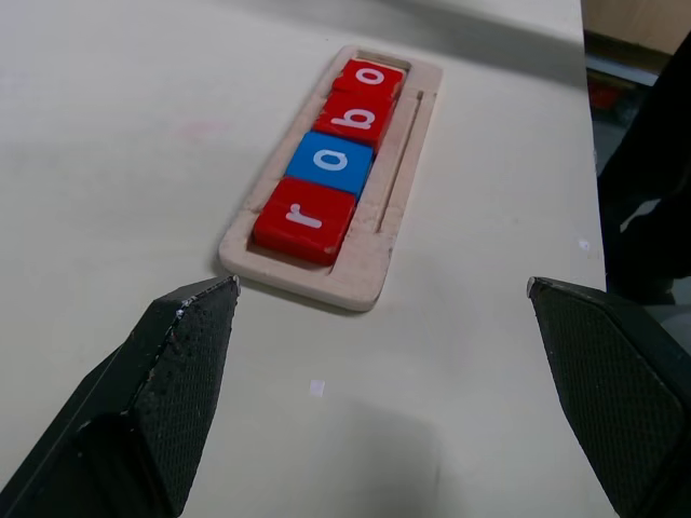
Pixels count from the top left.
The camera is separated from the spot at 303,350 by 14.0 cm.
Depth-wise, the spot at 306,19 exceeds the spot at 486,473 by 14.9 cm.
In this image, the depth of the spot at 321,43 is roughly 25.8 cm.
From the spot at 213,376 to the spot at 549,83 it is 27.7 cm.
